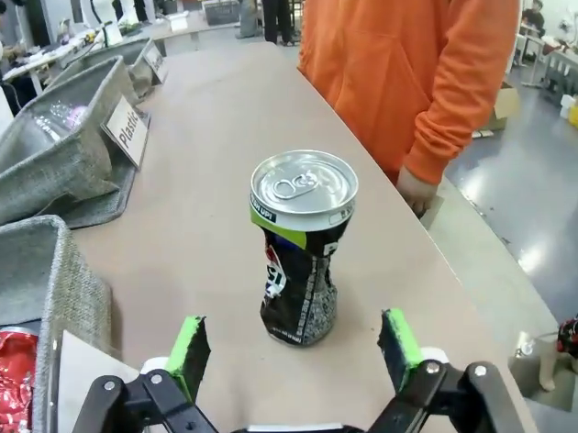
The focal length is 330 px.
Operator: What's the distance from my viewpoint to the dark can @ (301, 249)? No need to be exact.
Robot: About 17 cm from the camera.
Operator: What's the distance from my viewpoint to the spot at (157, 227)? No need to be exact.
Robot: About 32 cm from the camera.
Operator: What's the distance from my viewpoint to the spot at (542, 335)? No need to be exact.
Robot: About 102 cm from the camera.
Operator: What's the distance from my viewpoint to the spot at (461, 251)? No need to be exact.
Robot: About 138 cm from the camera.
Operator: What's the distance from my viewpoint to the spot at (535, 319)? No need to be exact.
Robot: About 108 cm from the camera.
